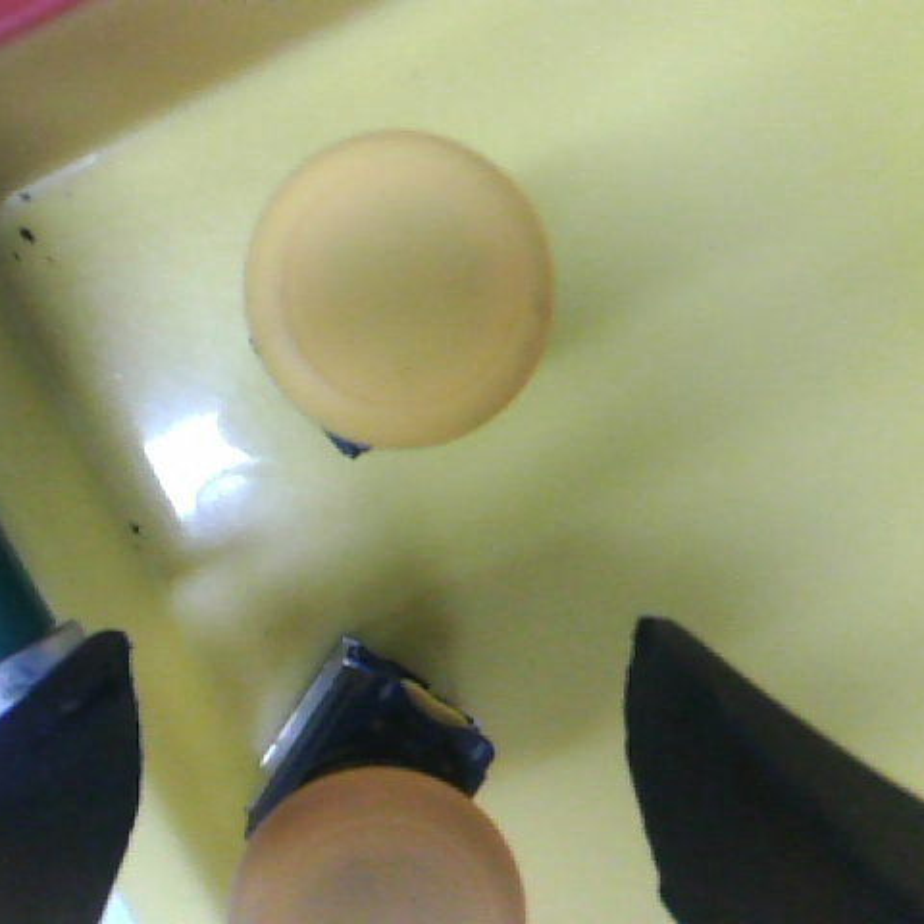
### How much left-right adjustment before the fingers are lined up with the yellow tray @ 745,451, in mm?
73 right

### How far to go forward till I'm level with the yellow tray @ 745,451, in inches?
3.5

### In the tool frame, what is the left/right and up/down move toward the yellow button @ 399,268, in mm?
1 left and 49 up

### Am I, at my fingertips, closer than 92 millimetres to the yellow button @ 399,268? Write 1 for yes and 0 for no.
1

